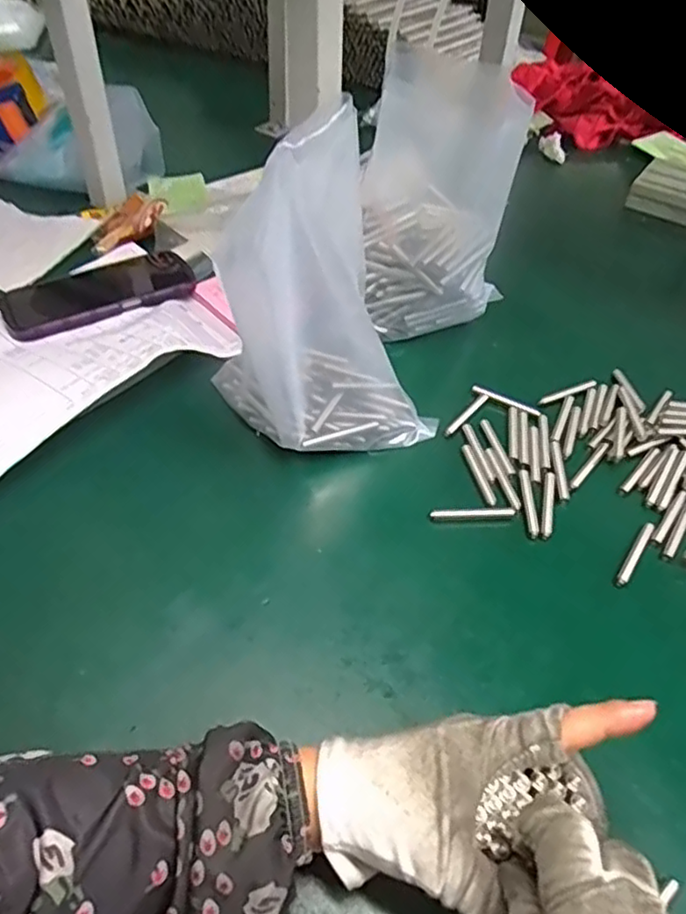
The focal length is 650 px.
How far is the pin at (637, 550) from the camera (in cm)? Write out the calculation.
Opposite edges: (650, 522), (618, 587)
Physical size ≈ 4.8 cm
Size in pixels = √((650 - 618)² + (587 - 522)²) = 72 px
Distance from the camera = focal length · physical size / size in pixels = 650 · 4.8 / 72 = 43.3 cm
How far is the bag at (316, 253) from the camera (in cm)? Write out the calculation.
Opposite edges: (318, 109), (406, 446)
Physical size ≈ 23.6 cm
Size in pixels = √((406 - 318)² + (446 - 109)²) = 348 px
Distance from the camera = focal length · physical size / size in pixels = 650 · 23.6 / 348 = 44.1 cm
